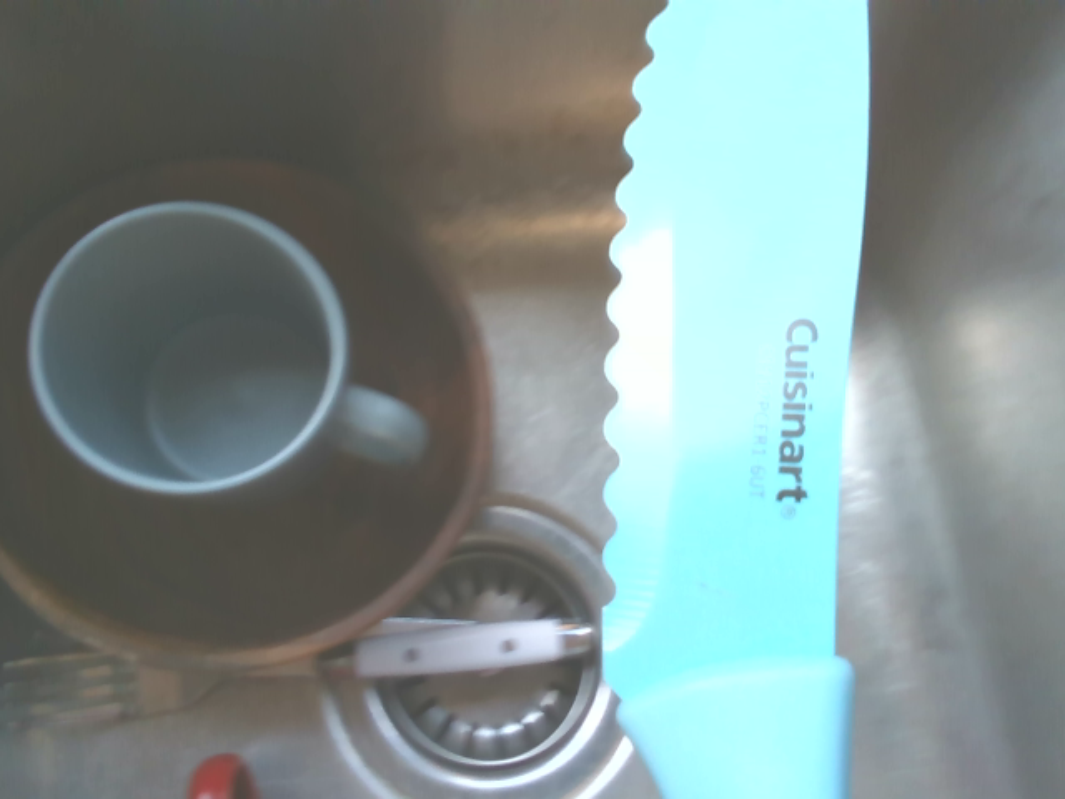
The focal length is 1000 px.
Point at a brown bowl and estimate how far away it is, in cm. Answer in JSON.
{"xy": [252, 585], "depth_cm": 35.3}
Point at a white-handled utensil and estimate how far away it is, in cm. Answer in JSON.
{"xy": [473, 648], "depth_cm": 36.2}
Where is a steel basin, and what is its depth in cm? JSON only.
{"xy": [533, 333], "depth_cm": 40.1}
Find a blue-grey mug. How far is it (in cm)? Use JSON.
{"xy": [192, 350], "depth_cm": 35.8}
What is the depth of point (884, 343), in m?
0.404
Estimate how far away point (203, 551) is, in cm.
35.5
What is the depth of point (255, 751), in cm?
35.8
